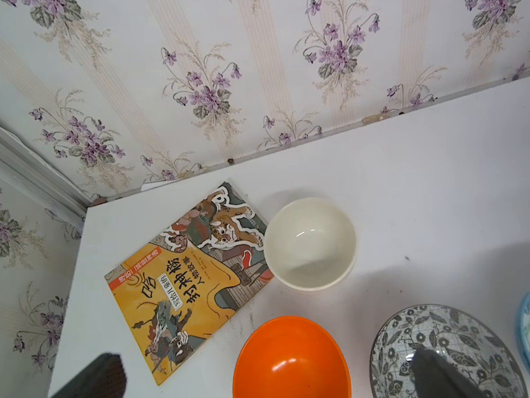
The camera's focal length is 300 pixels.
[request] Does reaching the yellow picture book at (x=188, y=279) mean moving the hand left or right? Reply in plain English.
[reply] My answer: left.
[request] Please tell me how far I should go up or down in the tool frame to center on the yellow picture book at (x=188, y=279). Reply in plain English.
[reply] Go 211 millimetres down.
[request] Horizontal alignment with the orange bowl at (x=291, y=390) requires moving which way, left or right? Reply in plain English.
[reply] From what I can see, right.
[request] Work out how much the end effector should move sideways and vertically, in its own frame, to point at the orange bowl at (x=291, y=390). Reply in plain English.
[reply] Go 24 millimetres right and 230 millimetres down.
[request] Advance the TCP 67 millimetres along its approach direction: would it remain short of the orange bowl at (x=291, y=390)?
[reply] yes
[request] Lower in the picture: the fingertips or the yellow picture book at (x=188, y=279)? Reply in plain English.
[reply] In the picture, the fingertips appear lower than the yellow picture book at (x=188, y=279).
